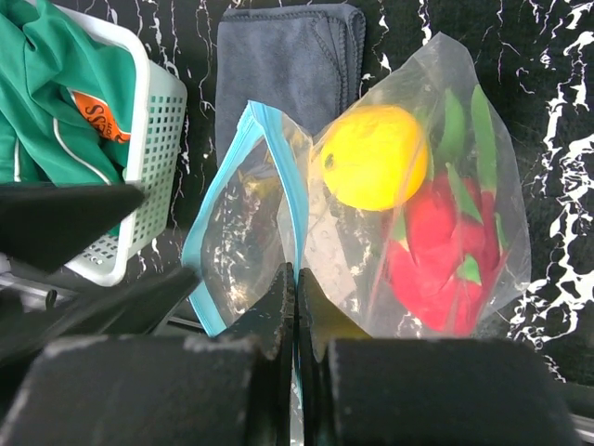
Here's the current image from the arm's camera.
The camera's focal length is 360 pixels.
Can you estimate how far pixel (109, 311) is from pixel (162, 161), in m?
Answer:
0.290
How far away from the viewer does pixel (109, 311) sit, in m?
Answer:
0.150
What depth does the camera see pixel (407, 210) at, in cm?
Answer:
28.8
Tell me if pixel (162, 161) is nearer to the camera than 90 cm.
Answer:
yes
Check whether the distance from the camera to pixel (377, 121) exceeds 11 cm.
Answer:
yes
